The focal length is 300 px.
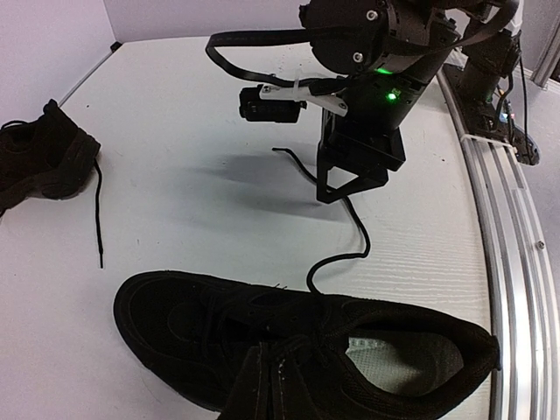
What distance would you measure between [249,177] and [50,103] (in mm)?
259

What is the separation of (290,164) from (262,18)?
0.415 meters

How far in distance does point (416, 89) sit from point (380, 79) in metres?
0.031

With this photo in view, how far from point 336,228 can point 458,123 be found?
273 mm

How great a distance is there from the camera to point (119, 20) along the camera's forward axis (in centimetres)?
59.4

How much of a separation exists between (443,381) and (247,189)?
26.5 centimetres

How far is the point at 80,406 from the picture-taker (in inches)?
7.65

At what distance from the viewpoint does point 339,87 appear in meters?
0.198

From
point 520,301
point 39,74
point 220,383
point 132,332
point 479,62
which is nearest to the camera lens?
point 220,383

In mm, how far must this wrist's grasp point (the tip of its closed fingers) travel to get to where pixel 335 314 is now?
68

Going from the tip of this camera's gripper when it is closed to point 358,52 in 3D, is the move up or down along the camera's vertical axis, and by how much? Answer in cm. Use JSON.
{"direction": "up", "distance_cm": 12.9}

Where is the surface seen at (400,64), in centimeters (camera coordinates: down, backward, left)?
(-7.9, -14.5, -7.2)

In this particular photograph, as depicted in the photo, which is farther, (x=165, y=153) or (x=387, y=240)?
(x=165, y=153)

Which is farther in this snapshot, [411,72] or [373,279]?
[373,279]

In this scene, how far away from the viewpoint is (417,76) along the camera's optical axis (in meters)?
0.178

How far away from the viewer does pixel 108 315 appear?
0.249 m

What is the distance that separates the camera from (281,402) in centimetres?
6.1

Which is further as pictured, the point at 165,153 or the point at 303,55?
the point at 303,55

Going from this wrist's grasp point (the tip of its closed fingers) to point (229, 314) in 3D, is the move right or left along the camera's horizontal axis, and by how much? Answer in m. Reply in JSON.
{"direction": "left", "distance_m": 0.027}

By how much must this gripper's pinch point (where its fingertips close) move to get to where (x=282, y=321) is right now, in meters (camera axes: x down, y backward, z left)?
(0.014, -0.066, -0.005)

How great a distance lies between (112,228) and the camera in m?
0.305

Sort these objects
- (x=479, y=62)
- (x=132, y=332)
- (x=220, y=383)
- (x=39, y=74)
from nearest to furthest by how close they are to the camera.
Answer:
(x=220, y=383), (x=132, y=332), (x=479, y=62), (x=39, y=74)

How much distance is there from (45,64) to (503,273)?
2.695 feet

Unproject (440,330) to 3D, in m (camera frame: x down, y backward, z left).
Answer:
(0.073, -0.145, -0.098)

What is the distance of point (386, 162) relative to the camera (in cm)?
22.1

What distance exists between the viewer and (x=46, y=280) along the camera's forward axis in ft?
0.879

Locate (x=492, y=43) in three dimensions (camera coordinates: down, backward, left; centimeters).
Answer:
(-22.3, -29.1, -30.3)
